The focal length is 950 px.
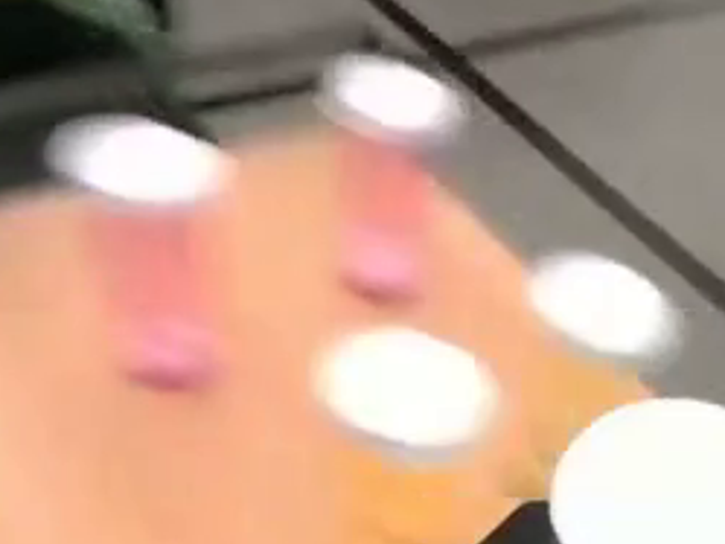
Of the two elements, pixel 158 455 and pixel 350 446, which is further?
pixel 158 455

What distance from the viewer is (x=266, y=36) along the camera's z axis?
2.414m

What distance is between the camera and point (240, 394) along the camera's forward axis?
24.9 cm

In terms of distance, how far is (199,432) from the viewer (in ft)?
0.787

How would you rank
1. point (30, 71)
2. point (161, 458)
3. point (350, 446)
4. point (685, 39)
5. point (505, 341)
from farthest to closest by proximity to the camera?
point (685, 39), point (30, 71), point (505, 341), point (161, 458), point (350, 446)

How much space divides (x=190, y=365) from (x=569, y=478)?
0.539 ft

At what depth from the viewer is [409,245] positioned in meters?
0.267

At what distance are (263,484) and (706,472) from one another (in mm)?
149

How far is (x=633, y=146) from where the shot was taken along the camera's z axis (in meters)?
2.186

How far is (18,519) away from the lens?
8.68 inches

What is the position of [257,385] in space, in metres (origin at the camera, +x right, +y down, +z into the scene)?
(-0.026, 0.030, 0.252)

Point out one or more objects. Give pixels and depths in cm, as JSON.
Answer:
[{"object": "white cap", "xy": [676, 522], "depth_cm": 9.1}]

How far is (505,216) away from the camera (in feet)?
6.426

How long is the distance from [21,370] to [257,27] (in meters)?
2.281

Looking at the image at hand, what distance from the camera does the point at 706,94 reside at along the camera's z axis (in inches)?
94.31

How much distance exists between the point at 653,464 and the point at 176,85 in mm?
547

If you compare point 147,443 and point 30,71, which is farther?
point 30,71

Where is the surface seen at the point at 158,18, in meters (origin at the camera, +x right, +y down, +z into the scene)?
(-0.133, -0.171, 0.712)
